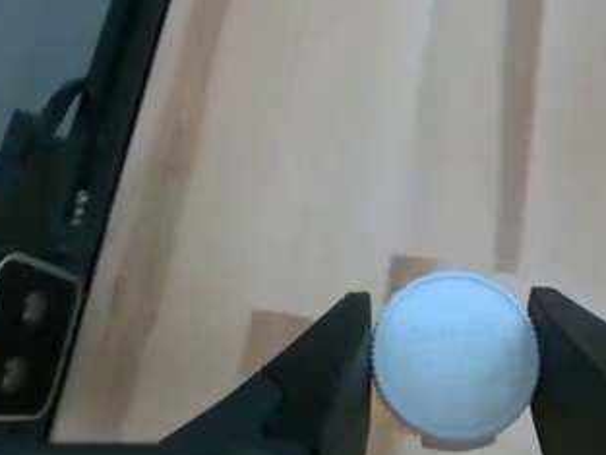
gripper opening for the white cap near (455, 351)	2.6 cm
